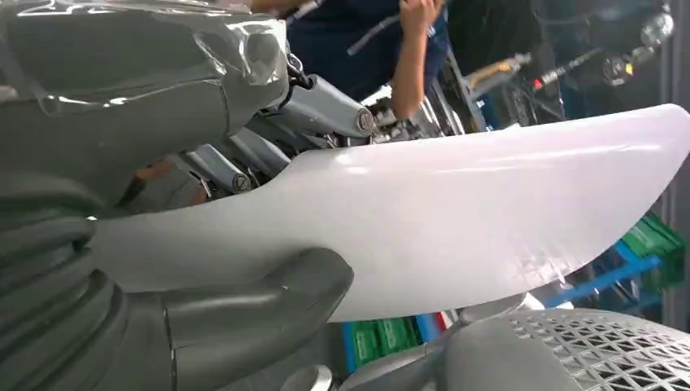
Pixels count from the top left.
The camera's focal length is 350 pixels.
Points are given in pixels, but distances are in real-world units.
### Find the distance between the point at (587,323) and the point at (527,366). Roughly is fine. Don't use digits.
Six centimetres

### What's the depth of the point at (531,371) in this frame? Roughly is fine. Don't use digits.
Fourteen centimetres

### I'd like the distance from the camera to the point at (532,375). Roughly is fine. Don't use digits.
Thirteen centimetres

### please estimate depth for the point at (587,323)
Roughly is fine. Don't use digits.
Seventeen centimetres

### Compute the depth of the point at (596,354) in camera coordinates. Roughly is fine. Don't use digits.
Fourteen centimetres

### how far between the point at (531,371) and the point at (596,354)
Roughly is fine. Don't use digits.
Three centimetres

